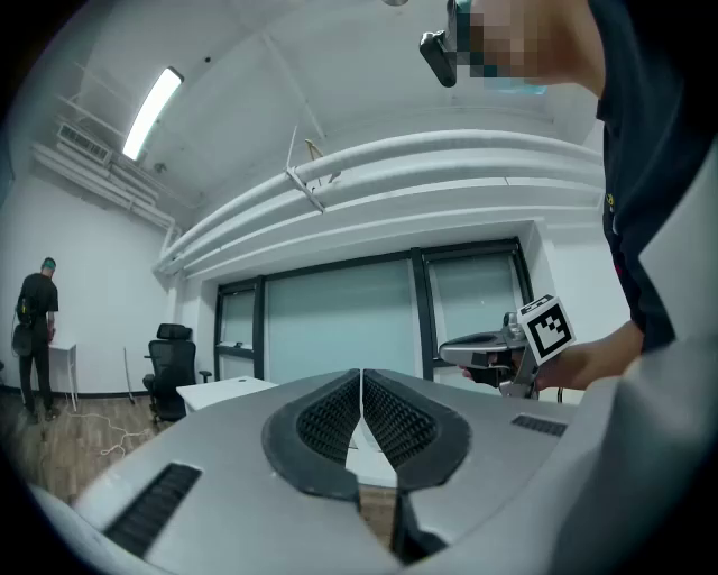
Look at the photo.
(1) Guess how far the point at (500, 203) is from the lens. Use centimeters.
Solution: The depth is 98.8 centimeters.
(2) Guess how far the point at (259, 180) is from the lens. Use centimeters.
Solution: The depth is 167.4 centimeters.
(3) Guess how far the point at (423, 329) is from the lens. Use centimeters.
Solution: The depth is 124.3 centimeters.
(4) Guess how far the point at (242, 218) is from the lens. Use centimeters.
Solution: The depth is 119.7 centimeters.
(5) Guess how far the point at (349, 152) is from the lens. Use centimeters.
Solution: The depth is 74.4 centimeters.
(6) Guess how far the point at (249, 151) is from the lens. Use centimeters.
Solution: The depth is 158.8 centimeters.
